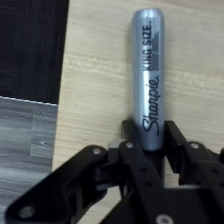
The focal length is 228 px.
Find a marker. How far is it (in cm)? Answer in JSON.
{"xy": [149, 71], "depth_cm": 14.1}
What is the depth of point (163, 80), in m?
0.145
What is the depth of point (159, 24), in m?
0.136
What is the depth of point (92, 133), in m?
0.173
